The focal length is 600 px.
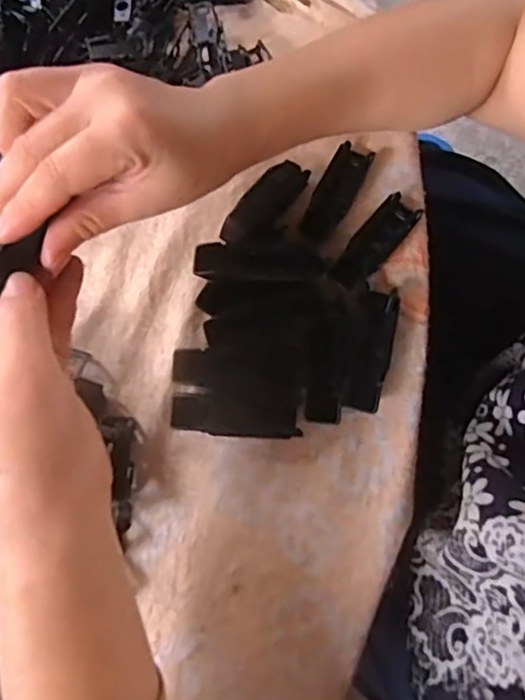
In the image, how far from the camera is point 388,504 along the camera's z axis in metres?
0.329

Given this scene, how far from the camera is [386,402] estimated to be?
33.7cm

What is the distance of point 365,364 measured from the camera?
0.328m

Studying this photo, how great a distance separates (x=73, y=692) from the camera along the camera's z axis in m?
0.237

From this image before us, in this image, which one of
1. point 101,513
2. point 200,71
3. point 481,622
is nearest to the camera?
point 101,513

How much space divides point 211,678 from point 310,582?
6.0cm

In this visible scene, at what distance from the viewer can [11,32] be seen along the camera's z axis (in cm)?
33.9

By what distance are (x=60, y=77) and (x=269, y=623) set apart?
0.886 feet

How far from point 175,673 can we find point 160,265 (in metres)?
0.197

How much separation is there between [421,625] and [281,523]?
0.080 meters

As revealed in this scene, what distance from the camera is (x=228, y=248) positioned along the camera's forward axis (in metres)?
0.329

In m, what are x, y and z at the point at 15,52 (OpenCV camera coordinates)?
(-0.153, -0.183, 0.340)

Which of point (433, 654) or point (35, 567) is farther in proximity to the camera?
point (433, 654)

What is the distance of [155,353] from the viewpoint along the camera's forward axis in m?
0.345

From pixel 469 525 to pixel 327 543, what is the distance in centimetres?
7.4

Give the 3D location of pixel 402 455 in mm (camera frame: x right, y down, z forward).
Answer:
(72, 49, 332)

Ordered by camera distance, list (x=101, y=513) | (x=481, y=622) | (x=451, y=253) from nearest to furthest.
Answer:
(x=101, y=513)
(x=481, y=622)
(x=451, y=253)

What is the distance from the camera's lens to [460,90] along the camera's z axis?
33.2 cm

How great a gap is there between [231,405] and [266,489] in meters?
0.045

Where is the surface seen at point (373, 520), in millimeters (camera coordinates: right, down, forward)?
(56, 79, 328)

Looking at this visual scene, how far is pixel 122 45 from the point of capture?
351 millimetres

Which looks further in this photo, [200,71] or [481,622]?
[200,71]

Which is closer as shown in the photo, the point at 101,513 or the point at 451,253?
the point at 101,513
